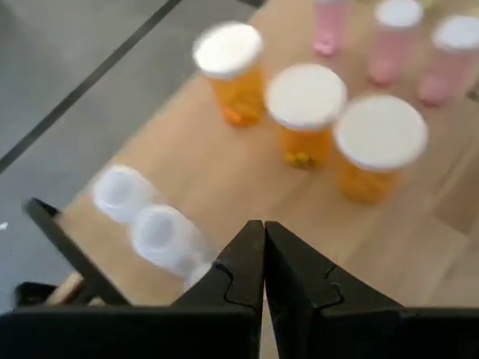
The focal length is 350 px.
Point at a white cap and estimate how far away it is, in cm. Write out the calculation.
Position in the image: (381, 128)
Endpoints: (335, 133), (427, 133)
Span in the image = 427 - 335 = 92 px
Real span ~ 4.6 cm
Distance from the camera = focal length * real span / span in the image = 350 * 4.6 / 92 = 17.5 cm
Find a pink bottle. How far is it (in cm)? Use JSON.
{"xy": [462, 36], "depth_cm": 20.6}
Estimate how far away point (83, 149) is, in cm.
157.1
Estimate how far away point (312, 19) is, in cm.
31.6
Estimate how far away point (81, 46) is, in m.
1.865
